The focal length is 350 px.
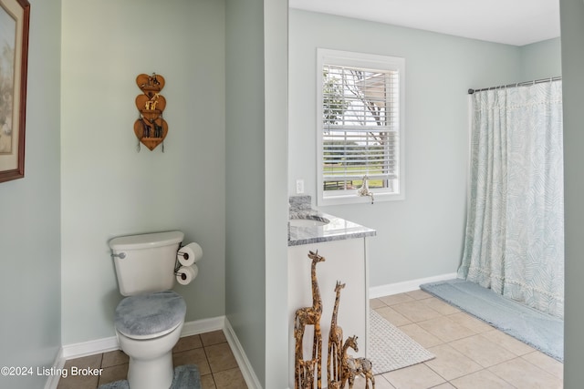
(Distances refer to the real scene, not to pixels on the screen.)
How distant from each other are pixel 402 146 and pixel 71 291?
2.88 m

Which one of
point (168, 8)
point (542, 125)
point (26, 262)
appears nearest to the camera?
point (26, 262)

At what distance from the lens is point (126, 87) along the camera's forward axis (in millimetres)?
2311

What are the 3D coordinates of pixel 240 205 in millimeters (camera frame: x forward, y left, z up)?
(2197, 324, -69)

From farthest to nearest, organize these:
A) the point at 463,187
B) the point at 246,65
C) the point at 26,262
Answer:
the point at 463,187 > the point at 246,65 > the point at 26,262

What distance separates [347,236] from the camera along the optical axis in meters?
1.93

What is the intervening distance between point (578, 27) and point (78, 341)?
2.84 m

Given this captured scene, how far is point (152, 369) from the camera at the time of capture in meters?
1.90

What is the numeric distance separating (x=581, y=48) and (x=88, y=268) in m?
2.58

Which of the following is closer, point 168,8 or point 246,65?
point 246,65

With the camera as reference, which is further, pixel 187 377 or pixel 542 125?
pixel 542 125

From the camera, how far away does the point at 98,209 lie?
2273 millimetres

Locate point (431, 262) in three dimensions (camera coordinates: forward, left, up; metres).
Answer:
(3.54, -1.41, -0.69)

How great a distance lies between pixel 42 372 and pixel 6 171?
3.71ft

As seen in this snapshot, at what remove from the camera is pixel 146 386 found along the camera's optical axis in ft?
6.19

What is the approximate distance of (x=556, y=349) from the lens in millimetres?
2352

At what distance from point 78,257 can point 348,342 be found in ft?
5.78

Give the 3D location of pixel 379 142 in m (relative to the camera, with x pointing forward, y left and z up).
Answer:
(3.26, -0.81, 0.48)

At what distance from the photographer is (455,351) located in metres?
2.38

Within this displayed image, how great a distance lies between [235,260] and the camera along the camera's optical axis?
2.34 meters

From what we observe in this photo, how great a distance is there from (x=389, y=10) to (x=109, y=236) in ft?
8.99

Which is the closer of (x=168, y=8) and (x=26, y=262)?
(x=26, y=262)

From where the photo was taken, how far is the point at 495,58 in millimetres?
3695
